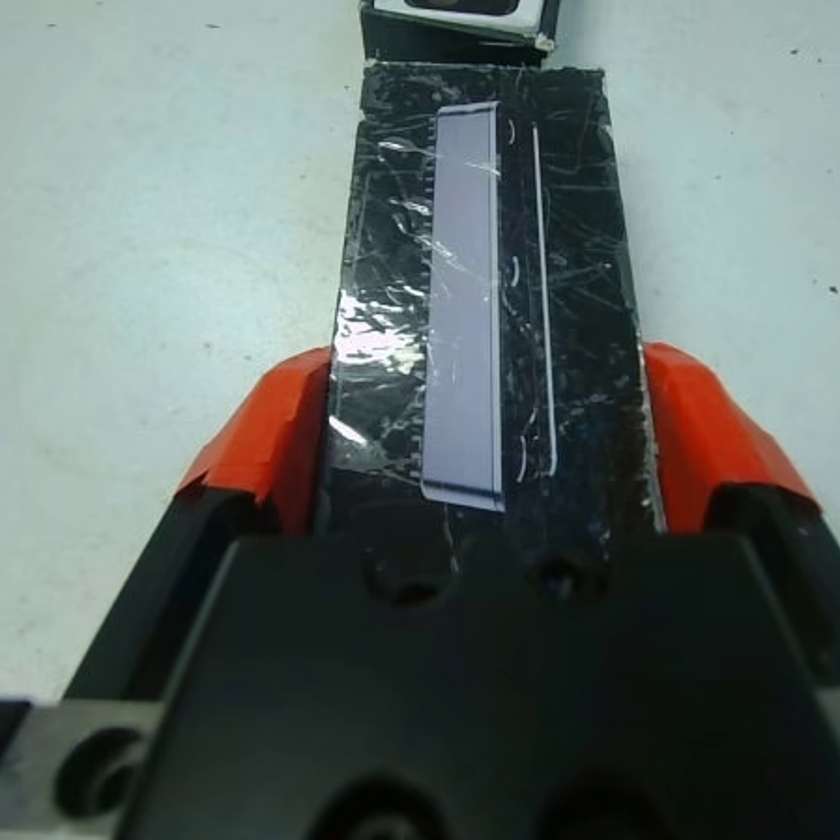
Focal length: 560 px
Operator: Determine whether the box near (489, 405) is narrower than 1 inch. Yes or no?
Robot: no
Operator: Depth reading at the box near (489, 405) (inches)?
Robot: 3.8
